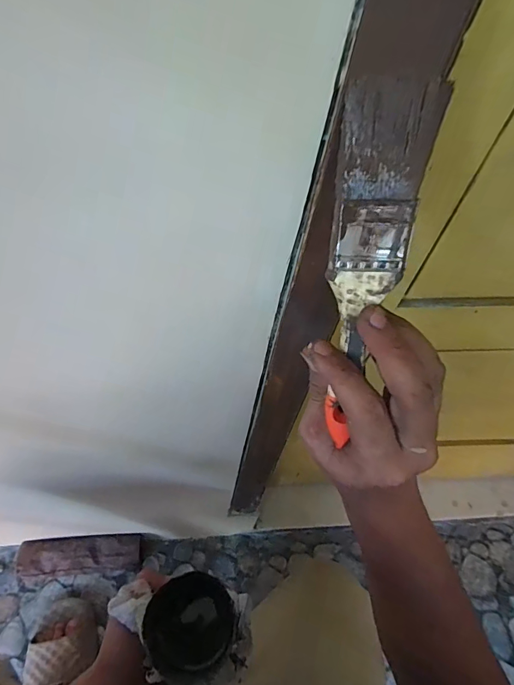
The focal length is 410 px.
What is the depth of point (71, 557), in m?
0.729
